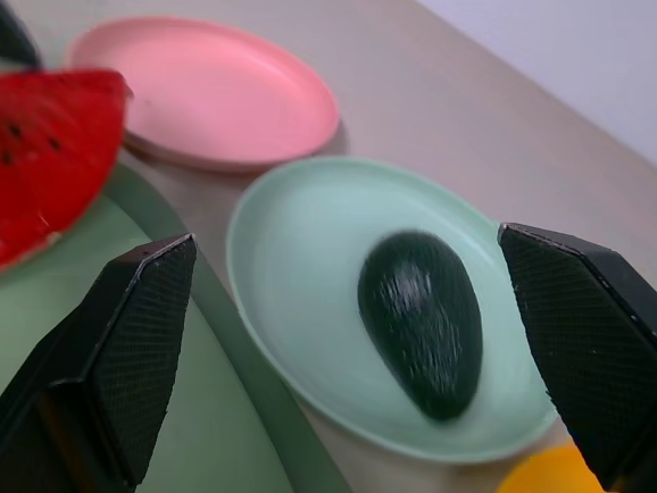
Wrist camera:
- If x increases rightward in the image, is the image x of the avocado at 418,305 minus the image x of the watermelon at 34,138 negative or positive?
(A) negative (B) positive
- B
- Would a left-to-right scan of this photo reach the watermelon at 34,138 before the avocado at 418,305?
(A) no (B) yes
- B
